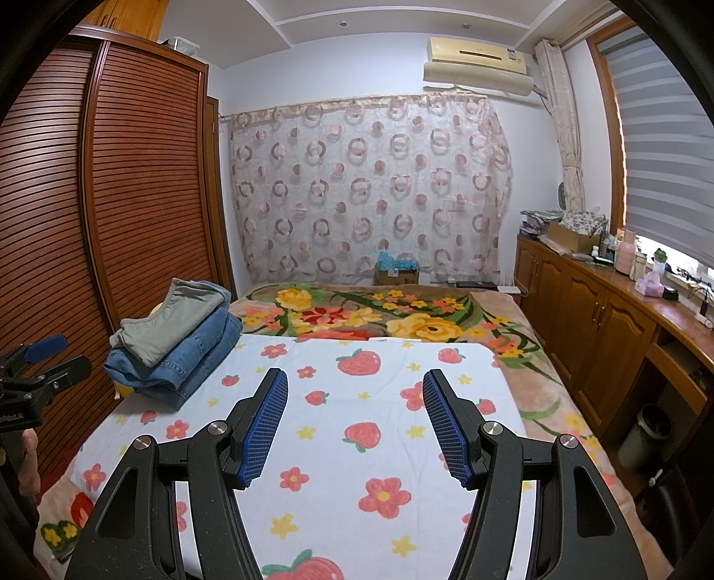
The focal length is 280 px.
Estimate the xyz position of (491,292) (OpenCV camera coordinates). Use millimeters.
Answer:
(803, -111, 1599)

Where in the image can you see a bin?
[645, 435]

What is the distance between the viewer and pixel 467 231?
2.071 m

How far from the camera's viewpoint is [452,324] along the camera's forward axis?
1227 millimetres

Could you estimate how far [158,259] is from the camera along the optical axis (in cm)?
103.2

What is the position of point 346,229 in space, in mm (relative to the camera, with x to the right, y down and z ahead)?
(-89, -637, 2201)

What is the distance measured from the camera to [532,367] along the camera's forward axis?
0.871 m

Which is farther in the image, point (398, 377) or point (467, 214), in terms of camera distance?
point (467, 214)

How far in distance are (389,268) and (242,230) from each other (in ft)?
4.304

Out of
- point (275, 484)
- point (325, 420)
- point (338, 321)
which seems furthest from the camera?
point (338, 321)

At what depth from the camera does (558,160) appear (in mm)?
1692

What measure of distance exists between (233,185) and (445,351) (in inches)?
91.33

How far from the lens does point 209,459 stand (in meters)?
0.067

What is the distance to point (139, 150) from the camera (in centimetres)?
77.7

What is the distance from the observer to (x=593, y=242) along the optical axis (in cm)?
132.7

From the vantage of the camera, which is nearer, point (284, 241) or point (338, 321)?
point (338, 321)

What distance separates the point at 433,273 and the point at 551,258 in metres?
0.946

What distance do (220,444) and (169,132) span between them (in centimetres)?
145.5
